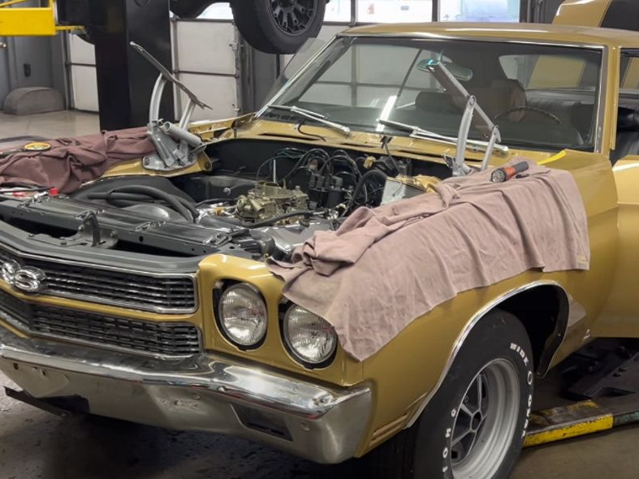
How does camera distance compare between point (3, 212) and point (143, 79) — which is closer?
point (3, 212)

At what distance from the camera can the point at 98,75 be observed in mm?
6464

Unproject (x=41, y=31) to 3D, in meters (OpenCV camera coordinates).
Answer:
(-2.22, -1.67, 7.11)

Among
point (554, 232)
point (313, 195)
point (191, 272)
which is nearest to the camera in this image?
point (191, 272)

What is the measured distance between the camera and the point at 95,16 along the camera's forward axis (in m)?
6.29

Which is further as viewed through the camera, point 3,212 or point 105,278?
point 3,212

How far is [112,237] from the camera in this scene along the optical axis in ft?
8.90

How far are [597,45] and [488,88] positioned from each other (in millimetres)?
453

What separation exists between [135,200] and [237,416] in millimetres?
1281

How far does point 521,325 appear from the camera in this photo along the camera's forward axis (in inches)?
113

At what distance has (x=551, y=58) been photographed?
3.69 meters

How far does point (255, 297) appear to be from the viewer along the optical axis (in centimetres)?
235

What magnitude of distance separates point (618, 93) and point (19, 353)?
94.5 inches

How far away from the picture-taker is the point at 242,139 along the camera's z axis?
3892mm

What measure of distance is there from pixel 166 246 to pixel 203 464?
984mm

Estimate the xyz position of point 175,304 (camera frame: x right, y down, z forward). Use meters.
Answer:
(-0.39, 0.18, 2.44)

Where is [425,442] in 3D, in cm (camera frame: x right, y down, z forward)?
(30, 58, 255)

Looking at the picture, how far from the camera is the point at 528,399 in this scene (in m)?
3.02

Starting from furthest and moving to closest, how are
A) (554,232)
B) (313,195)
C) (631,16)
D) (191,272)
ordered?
1. (631,16)
2. (313,195)
3. (554,232)
4. (191,272)

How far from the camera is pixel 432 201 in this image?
2.68 metres

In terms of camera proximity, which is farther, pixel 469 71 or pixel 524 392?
pixel 469 71

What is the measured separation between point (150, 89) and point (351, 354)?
475cm

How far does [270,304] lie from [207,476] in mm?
1065
